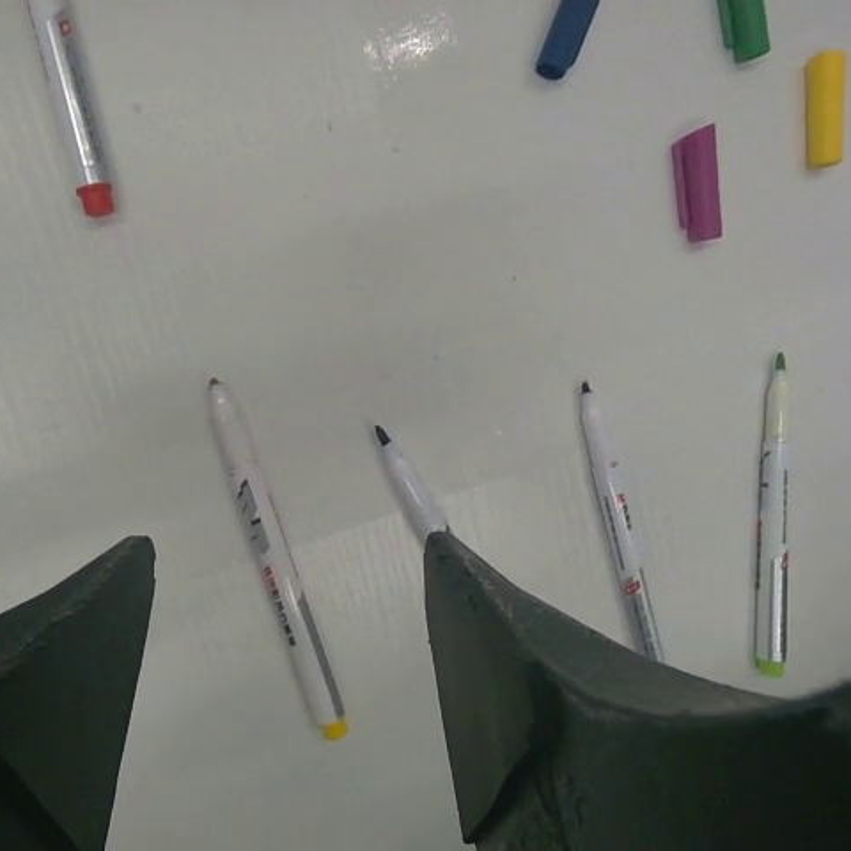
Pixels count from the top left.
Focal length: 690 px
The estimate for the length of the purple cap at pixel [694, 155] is 4 centimeters.
